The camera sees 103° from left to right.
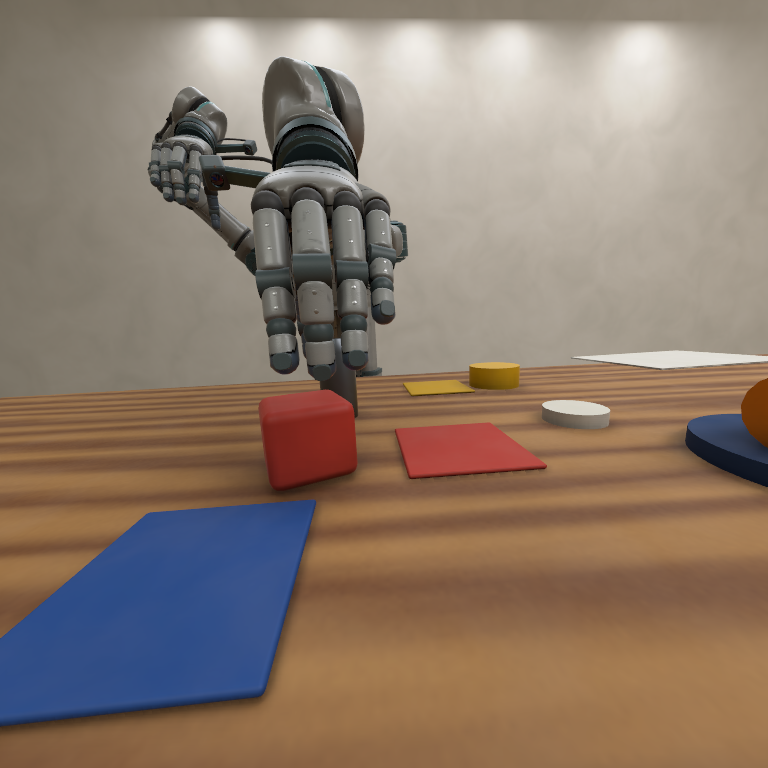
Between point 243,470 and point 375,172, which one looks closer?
point 243,470

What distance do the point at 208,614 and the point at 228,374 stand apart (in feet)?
8.61

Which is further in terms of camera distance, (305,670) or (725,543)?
(725,543)

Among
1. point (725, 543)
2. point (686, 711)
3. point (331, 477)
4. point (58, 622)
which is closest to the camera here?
point (686, 711)

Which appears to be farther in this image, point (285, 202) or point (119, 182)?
point (119, 182)

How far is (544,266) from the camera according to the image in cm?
245.0

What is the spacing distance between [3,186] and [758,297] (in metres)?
5.98

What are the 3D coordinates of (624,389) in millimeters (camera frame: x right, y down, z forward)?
(350, 8, 438)

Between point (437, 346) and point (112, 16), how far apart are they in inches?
122.47

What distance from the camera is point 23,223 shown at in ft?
7.07

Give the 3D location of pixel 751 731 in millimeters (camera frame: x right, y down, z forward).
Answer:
(93, 88, 76)

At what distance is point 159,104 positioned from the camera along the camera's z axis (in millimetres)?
2080

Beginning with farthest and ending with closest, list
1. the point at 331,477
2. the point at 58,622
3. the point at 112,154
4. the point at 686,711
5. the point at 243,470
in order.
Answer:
the point at 112,154
the point at 243,470
the point at 331,477
the point at 58,622
the point at 686,711

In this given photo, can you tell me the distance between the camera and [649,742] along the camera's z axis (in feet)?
0.25

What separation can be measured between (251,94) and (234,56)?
24.1cm

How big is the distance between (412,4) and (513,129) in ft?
3.49

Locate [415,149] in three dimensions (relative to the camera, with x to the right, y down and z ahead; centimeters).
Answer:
(23.4, -174.2, 223.4)

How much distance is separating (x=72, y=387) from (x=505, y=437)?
3329 mm

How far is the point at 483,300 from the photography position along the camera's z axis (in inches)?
97.13

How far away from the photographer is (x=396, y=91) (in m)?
2.16

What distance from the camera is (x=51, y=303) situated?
89.02 inches

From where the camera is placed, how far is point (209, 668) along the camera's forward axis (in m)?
0.09

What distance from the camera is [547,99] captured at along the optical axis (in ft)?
7.32
